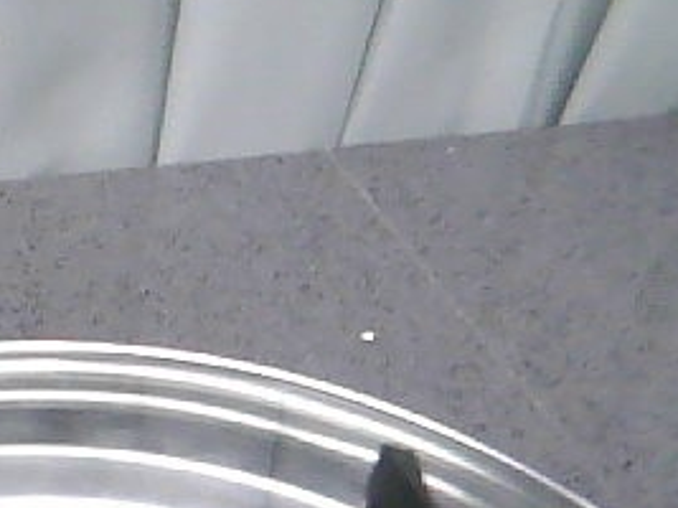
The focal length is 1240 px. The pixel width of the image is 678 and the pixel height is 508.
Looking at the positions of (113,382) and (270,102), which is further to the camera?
(270,102)

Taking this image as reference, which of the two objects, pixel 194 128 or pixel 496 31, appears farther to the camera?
pixel 496 31

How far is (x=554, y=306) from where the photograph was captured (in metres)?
0.524

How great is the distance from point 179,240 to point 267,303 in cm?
4.9

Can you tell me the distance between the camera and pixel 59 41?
487 mm

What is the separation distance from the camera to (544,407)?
0.467m

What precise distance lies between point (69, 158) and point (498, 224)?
0.190 meters

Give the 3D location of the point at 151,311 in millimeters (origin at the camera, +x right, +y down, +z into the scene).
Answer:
(-70, 21, 462)

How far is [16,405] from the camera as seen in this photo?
0.699ft

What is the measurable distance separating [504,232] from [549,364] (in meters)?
0.088

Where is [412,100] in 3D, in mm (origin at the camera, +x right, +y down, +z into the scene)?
(33, -71, 597)

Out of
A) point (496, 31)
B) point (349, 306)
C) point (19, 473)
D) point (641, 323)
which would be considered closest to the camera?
point (19, 473)

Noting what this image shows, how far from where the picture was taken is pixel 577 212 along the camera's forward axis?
58.8 cm

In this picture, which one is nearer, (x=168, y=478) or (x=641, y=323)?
(x=168, y=478)

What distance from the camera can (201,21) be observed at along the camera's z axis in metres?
0.509

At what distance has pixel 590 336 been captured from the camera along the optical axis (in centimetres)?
51.1

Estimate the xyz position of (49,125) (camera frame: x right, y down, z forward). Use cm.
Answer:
(-12.0, -5.4, 50.9)

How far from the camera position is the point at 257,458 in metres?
0.219

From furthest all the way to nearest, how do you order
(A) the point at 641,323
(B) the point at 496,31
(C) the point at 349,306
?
1. (B) the point at 496,31
2. (A) the point at 641,323
3. (C) the point at 349,306

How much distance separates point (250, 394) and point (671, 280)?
0.374 m

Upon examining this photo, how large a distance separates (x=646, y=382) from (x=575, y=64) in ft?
0.663

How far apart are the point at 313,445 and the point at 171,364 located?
29 mm

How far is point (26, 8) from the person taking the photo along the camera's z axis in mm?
470
